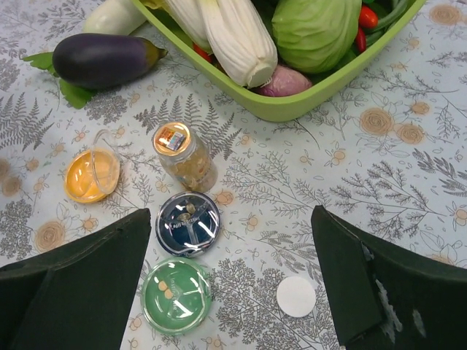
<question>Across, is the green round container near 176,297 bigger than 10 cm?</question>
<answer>no</answer>
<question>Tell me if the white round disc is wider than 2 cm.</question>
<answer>yes</answer>
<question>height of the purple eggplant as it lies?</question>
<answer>7.1 cm</answer>
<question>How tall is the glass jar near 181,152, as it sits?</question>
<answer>9.6 cm</answer>
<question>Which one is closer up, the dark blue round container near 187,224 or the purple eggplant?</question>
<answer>the dark blue round container</answer>
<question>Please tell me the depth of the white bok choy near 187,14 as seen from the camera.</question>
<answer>33.9 cm</answer>
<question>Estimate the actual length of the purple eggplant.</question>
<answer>13.9 cm</answer>
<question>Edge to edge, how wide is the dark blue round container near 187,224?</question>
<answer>7.4 cm</answer>
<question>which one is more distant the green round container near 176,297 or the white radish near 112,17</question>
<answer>the white radish</answer>
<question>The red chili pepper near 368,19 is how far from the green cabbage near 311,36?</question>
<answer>10.4 cm</answer>
